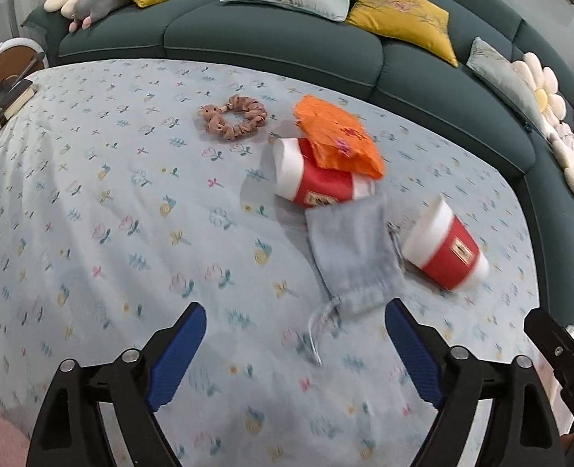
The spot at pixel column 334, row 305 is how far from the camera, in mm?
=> Roughly 197mm.
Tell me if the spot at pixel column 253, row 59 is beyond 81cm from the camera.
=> No.
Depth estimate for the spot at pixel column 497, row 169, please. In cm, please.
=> Roughly 67.9cm.
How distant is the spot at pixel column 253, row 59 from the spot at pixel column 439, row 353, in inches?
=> Roughly 30.8in.
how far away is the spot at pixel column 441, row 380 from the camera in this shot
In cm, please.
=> Roughly 6.1cm.
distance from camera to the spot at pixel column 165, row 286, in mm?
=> Roughly 182mm.
